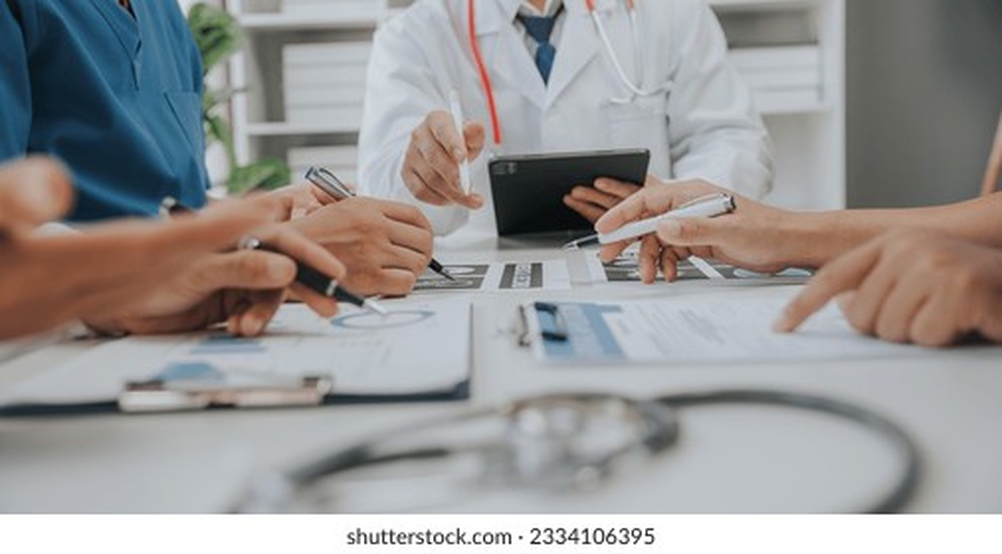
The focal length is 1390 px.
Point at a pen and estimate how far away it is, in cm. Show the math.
Pixel: (652, 224)
Endpoints: (565, 248), (733, 198)
Size in pixels = sqrt((733 - 565)**2 + (248 - 198)**2) = 175 px
True size ~ 13.9 cm
Distance = focal length * true size / size in pixels = 1390 * 13.9 / 175 = 110.4 cm
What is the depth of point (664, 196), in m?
1.217
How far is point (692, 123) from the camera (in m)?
1.936
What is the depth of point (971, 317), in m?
0.816
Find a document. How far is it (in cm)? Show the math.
Pixel: (694, 331)
Endpoints: (527, 323), (919, 351)
Size in pixels = sqrt((919 - 527)**2 + (351 - 323)**2) = 393 px
True size ~ 24.4 cm
Distance = focal length * true size / size in pixels = 1390 * 24.4 / 393 = 86.3 cm
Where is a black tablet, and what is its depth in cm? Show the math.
Pixel: (549, 186)
Endpoints: (494, 206), (650, 157)
Size in pixels = sqrt((650 - 494)**2 + (206 - 157)**2) = 164 px
True size ~ 16.8 cm
Distance = focal length * true size / size in pixels = 1390 * 16.8 / 164 = 142.4 cm
